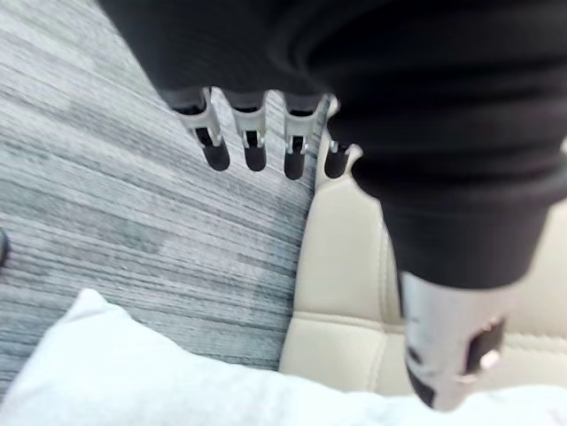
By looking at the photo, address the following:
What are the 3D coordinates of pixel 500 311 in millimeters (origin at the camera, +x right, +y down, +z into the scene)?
(50, 22, 64)

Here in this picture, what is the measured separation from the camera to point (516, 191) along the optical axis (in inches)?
1.93

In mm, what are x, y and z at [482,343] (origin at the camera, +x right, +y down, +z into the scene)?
(47, 30, 66)

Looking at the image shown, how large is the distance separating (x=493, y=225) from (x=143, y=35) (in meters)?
0.088

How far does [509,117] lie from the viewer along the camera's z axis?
44mm

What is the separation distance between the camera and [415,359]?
0.077 metres

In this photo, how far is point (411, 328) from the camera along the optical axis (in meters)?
0.074

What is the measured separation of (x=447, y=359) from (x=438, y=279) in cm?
2.5

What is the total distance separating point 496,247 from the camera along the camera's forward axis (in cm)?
5.4

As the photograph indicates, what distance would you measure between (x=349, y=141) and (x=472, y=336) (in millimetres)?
55

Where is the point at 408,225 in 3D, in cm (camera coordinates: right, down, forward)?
(2.7, 0.1, 6.1)

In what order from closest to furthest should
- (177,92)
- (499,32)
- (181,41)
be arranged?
(499,32)
(181,41)
(177,92)

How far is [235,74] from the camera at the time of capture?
7.1 cm

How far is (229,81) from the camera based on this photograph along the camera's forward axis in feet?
0.245

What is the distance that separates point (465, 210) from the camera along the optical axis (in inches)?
1.99

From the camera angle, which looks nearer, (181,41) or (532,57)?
(532,57)

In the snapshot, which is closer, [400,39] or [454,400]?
[400,39]

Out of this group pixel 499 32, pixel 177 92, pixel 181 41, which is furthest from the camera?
pixel 177 92

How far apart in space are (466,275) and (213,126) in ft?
0.398

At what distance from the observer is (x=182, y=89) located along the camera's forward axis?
8.7 centimetres

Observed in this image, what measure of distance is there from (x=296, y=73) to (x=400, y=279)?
59 millimetres

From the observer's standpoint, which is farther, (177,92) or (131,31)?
(177,92)
